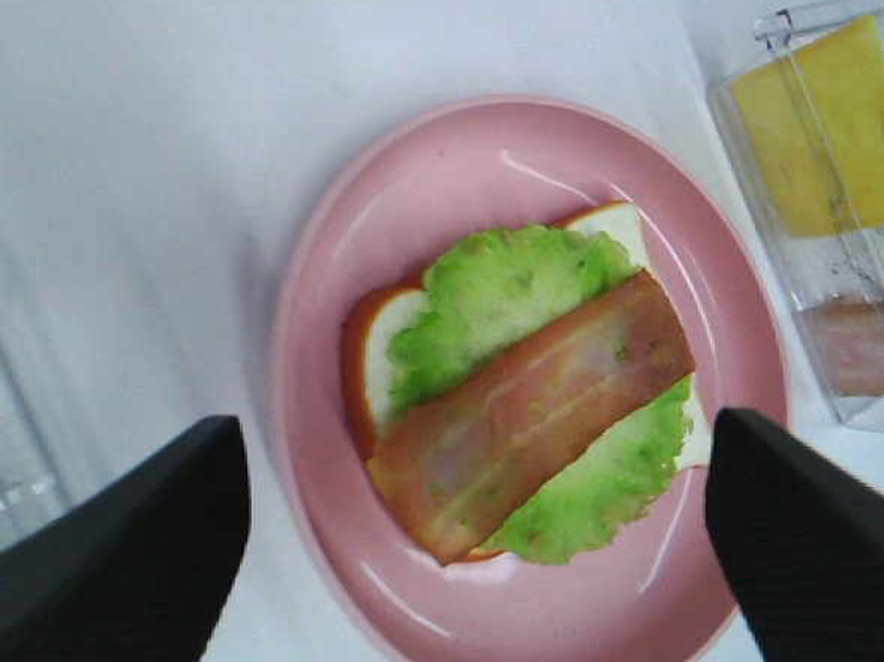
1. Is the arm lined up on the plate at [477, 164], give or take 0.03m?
yep
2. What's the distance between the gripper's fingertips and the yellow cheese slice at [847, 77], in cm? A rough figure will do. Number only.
25
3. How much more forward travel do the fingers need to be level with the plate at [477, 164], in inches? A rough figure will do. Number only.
7
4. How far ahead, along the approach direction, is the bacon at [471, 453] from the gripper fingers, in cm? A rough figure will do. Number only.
9
